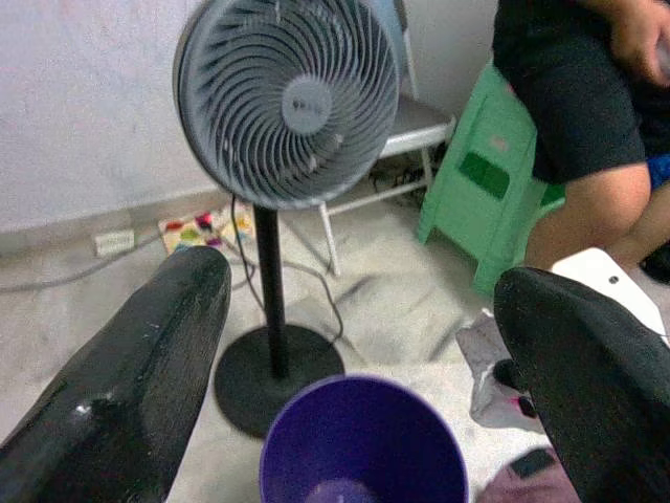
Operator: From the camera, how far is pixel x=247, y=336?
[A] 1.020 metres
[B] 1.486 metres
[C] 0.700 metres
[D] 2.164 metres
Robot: A
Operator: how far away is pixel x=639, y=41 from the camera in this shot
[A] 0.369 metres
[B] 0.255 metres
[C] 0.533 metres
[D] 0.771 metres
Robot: D
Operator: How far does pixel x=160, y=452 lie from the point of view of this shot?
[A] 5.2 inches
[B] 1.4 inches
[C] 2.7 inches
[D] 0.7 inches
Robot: C
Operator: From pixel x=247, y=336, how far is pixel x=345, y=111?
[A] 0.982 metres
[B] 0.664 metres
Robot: B
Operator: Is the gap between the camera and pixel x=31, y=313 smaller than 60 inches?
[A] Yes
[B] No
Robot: A
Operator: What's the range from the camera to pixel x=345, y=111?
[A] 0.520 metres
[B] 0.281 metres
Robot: A
